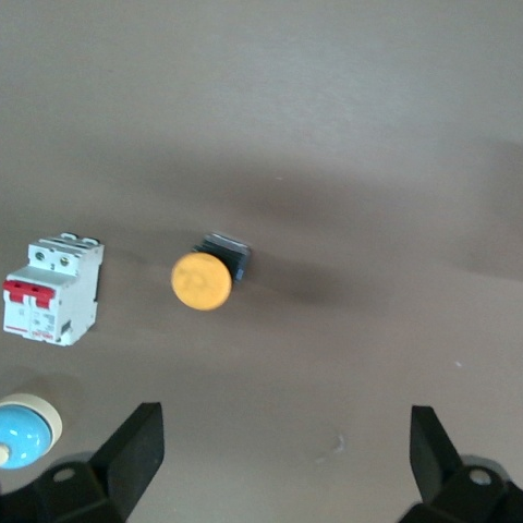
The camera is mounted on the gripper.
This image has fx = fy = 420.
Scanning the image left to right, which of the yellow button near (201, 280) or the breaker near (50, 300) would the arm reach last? the yellow button
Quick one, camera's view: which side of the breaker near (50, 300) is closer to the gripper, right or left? right
